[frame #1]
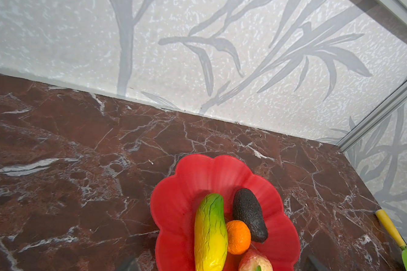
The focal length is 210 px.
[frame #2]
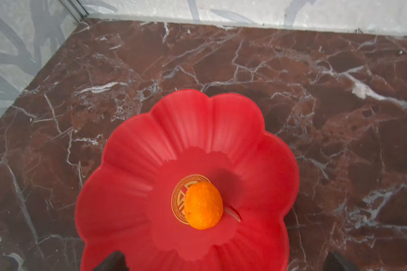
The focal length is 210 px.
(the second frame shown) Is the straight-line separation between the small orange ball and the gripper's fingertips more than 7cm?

yes

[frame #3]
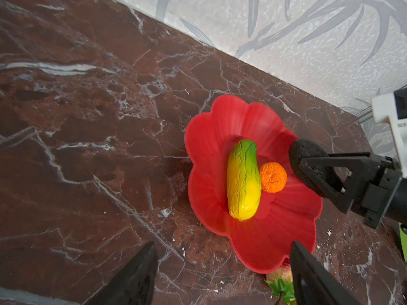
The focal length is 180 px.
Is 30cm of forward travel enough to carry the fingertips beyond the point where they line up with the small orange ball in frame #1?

yes

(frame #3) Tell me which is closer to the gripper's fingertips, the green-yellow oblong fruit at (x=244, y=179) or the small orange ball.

the green-yellow oblong fruit

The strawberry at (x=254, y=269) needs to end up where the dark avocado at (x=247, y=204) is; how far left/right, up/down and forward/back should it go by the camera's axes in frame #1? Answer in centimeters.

left: 0.2cm, then up: 6.5cm, then forward: 7.6cm

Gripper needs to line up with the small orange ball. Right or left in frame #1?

right

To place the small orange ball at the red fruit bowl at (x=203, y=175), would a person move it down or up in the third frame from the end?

up

